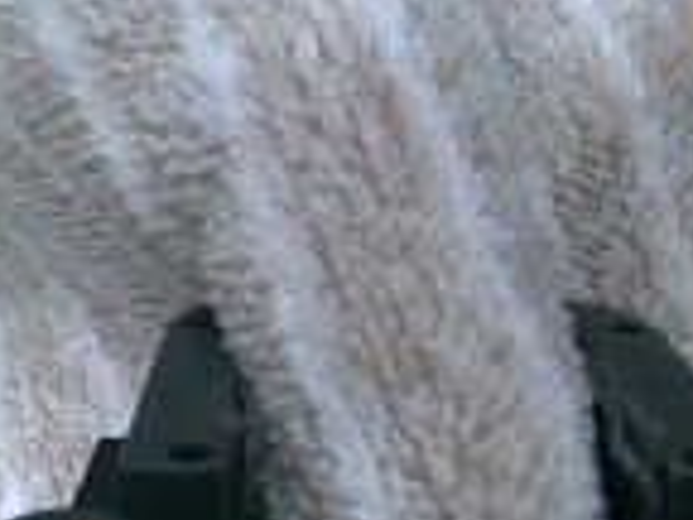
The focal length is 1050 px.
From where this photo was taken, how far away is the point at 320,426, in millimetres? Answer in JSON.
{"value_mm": 82}

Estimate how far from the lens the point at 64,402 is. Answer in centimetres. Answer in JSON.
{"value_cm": 11.1}

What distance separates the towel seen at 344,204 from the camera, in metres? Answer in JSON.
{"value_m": 0.092}

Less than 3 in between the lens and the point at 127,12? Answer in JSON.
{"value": false}

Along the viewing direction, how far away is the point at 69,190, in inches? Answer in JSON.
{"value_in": 4.5}

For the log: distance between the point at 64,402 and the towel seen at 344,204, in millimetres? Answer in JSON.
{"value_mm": 41}

